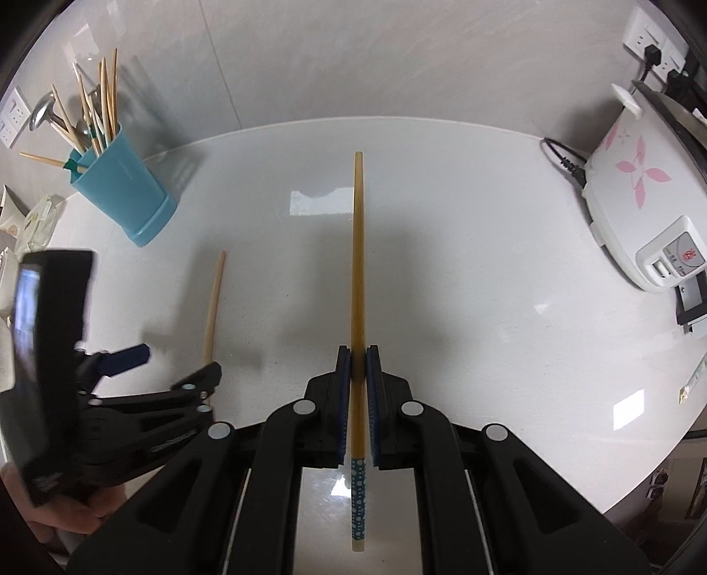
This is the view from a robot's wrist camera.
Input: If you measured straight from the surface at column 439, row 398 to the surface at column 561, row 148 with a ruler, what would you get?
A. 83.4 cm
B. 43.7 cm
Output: B. 43.7 cm
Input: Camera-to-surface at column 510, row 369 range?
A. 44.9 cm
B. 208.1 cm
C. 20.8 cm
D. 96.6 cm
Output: C. 20.8 cm
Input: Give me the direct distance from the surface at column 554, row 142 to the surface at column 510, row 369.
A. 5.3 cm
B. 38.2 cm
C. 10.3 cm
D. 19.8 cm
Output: B. 38.2 cm
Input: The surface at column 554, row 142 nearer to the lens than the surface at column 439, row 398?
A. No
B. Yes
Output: A. No
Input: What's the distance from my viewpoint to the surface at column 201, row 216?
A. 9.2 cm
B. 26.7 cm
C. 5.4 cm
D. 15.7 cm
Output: B. 26.7 cm
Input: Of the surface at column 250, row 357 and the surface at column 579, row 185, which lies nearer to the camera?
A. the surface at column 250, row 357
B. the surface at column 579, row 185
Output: A. the surface at column 250, row 357
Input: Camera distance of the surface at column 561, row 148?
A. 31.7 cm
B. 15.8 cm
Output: A. 31.7 cm
